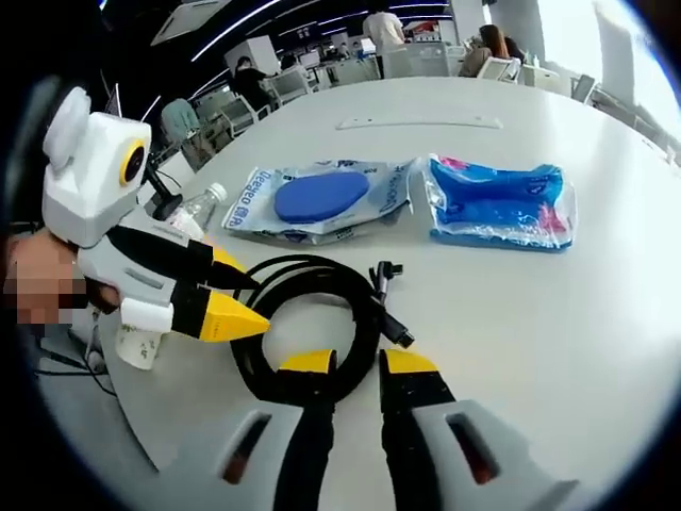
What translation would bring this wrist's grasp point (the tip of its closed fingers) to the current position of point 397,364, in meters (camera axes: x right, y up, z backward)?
(0.008, 0.004, 0.039)

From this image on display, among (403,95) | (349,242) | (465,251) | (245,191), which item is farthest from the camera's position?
(403,95)

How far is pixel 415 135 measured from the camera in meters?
0.292

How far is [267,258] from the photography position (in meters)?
0.199

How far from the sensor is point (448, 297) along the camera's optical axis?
13.5cm

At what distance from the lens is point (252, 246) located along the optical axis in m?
0.216

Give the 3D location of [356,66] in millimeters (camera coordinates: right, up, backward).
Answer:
(64, 3771, -3512)

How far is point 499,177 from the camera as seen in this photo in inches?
5.96

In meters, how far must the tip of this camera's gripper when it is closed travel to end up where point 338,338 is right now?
0.022

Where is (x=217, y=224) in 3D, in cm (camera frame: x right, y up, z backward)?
(-18.9, 3.4, -26.9)

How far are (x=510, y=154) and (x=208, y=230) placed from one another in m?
0.419

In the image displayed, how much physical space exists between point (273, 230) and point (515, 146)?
328 millimetres

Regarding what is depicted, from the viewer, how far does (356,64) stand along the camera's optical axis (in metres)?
3.462

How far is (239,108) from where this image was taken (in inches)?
87.26

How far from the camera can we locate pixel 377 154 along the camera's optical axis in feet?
0.897

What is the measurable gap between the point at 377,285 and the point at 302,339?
6.2 cm

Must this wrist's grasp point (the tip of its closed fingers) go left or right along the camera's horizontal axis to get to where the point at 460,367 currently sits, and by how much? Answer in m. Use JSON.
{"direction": "right", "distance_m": 0.049}

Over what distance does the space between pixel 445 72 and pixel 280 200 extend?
1512mm

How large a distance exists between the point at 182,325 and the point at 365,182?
198 millimetres

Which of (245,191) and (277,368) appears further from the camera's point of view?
(245,191)

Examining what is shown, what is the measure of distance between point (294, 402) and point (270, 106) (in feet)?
10.639

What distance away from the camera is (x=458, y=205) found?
17.0cm

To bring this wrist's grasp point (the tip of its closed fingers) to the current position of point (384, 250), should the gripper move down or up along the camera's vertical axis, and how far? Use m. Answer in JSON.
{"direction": "up", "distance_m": 0.054}

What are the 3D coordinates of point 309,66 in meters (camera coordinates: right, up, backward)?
(-0.657, 2.669, -2.433)

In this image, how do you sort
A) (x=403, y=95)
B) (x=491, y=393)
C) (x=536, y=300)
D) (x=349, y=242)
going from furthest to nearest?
(x=403, y=95) > (x=349, y=242) > (x=536, y=300) > (x=491, y=393)

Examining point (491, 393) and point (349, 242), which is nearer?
point (491, 393)

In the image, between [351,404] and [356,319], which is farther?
[356,319]
